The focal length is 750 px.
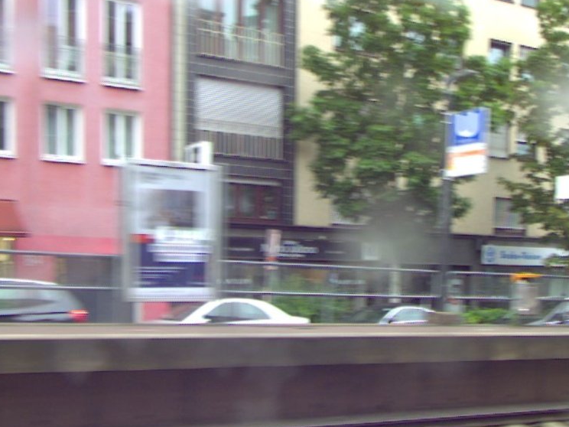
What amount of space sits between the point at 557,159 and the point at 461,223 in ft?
13.0

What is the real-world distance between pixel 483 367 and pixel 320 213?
13153 millimetres

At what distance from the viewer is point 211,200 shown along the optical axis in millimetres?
10776

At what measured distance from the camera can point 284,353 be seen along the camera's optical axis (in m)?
8.78

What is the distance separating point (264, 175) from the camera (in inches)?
924

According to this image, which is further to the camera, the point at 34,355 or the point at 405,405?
the point at 405,405

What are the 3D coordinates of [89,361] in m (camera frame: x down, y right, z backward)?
(1.48, -2.03, -7.64)

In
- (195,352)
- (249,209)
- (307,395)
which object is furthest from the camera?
(249,209)

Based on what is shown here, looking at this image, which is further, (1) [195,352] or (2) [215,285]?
(2) [215,285]

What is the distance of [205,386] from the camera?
903 cm

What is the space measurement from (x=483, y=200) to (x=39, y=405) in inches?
883

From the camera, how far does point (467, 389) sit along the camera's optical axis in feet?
36.7

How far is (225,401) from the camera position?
913 cm

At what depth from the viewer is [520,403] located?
11227 mm

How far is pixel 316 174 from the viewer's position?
71.8ft

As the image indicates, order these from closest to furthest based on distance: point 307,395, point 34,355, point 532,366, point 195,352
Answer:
point 34,355 → point 195,352 → point 307,395 → point 532,366

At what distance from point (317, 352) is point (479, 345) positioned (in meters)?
2.62

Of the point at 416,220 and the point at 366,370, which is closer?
the point at 366,370

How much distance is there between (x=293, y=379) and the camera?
965cm

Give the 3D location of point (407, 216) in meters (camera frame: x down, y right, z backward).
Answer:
(0.10, 3.43, -21.47)

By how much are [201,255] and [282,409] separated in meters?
2.46

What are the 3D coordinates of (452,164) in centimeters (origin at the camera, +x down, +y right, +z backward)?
(-75, 281, -1303)

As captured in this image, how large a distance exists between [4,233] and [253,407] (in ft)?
34.6
